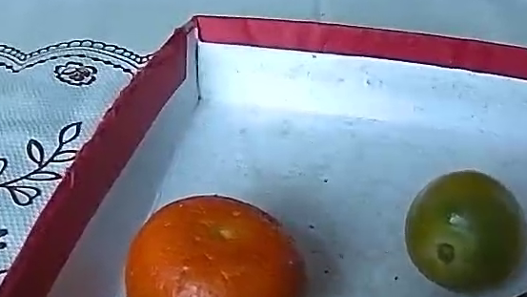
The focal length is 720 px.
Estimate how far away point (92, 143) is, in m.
0.192
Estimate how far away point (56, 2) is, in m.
0.346
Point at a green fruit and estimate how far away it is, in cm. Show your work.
Pixel: (466, 235)
Edges: (465, 171), (465, 291)
Apparent size = 291 − 171 = 120 px
Physical size ≈ 3.2 cm
Distance = focal length × physical size ÷ apparent size = 720 × 3.2 ÷ 120 = 19.2 cm
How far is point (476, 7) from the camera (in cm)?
34.0
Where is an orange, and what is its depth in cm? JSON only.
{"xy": [212, 269], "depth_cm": 15.7}
